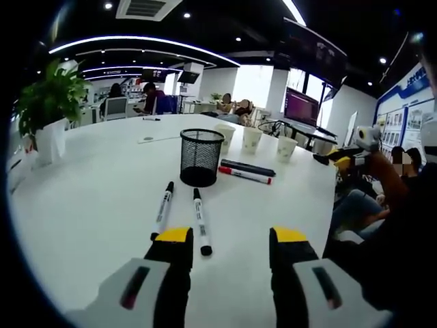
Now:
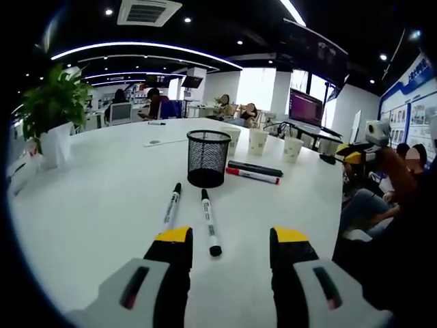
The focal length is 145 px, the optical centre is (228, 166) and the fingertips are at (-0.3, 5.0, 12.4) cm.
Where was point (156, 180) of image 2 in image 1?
[149, 178]
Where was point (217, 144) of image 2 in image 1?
[210, 144]
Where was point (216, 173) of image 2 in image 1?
[208, 172]
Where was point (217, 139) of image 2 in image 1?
[210, 138]
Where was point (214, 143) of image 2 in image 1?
[207, 142]
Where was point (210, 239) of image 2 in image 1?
[201, 239]
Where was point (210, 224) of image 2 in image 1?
[201, 224]
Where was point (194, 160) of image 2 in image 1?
[187, 159]
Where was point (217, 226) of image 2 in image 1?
[208, 226]
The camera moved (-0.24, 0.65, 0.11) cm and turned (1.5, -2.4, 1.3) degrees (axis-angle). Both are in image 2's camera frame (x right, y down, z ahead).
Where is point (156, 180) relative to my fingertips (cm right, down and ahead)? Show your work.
In image 1: (149, 178)
Lens distortion: too large to triangulate
Depth: about 27.9 cm
Right of the camera: about -15.4 cm
Down from the camera: about 3.1 cm
Offset = (right, down, depth) - fingertips = (-15.4, 3.1, 27.9) - (-0.3, 5.0, 12.4) = (-15.1, -1.9, 15.5) cm
Between the fingers? no
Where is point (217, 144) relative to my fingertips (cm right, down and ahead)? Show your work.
In image 1: (210, 144)
Lens distortion: small
With the camera's turn undone = (210, 144) rotated by (-1.5, 2.4, -1.3) degrees = (216, 148)
Disparity in y = 148 - 144 = 4 px, too small to triangulate
Depth: about 25.1 cm
Right of the camera = (x - centre x) * depth / focal length = (217 - 228) * 25.1 / 145 = -1.9 cm
Down from the camera = (y - centre y) * depth / focal length = (144 - 166) * 25.1 / 145 = -3.8 cm
Offset = (right, down, depth) - fingertips = (-1.9, -3.8, 25.1) - (-0.3, 5.0, 12.4) = (-1.6, -8.8, 12.7) cm
Between the fingers? no
